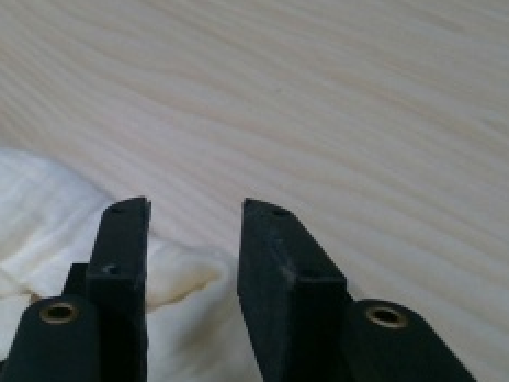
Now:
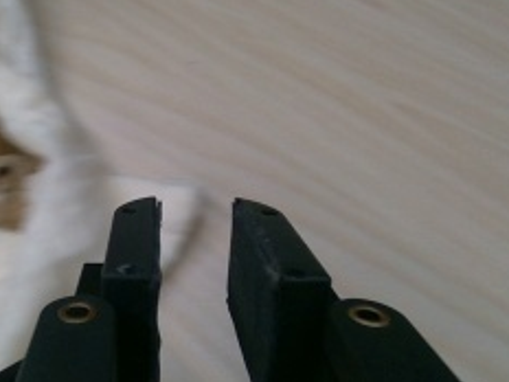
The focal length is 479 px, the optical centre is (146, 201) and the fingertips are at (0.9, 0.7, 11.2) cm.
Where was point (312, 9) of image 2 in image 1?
[388, 36]
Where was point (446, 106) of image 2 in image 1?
out of view
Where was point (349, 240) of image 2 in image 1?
[456, 255]
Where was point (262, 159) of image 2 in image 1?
[355, 178]
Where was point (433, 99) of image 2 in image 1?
out of view
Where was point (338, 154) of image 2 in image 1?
[433, 172]
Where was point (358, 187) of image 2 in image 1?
[458, 203]
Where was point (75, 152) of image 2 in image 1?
[174, 177]
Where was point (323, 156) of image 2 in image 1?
[417, 174]
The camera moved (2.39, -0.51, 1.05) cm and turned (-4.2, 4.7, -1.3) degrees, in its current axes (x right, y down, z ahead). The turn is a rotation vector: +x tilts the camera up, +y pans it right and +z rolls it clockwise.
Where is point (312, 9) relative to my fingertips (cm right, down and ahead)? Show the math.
Match in image 1: (388, 36)
Lens distortion: small
With the camera's turn undone = (388, 36) rotated by (4.2, -4.7, 1.3) degrees = (350, 8)
Disparity in x = 350 - 312 = 38 px
Pixels from centre = 350 - 146 = 204 px
Depth = (focal length * move right - pixels from centre * move ahead) / disparity = (479 * 2.39 - 204 * 1.05) / 38 = (1144.81 - 214.2) / 38 = 930.61 / 38 = 24.5 cm
Right of the camera = (x - centre x) * depth / focal length = (312 - 146) * 24.5 / 479 = 8.5 cm
Down from the camera = (y - centre y) * depth / focal length = (9 - 201) * 24.5 / 479 = -9.8 cm
Offset = (right, down, depth) - fingertips = (8.5, -9.8, 24.5) - (0.9, 0.7, 11.2) = (7.6, -10.5, 13.3) cm
Is that point where the fingertips would close? no
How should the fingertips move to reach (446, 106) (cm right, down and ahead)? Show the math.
Match in image 1: out of view, so can't triangulate
Estimated depth ≈ 19.9 cm
Right of the camera = (x - centre x) * depth / focal length = (446 - 146) * 19.9 / 479 = 12.5 cm
Down from the camera = (y - centre y) * depth / focal length = (106 - 201) * 19.9 / 479 = -3.9 cm
Offset = (right, down, depth) - fingertips = (12.5, -3.9, 19.9) - (0.9, 0.7, 11.2) = (11.6, -4.6, 8.7) cm
Is that point where the fingertips would close? no
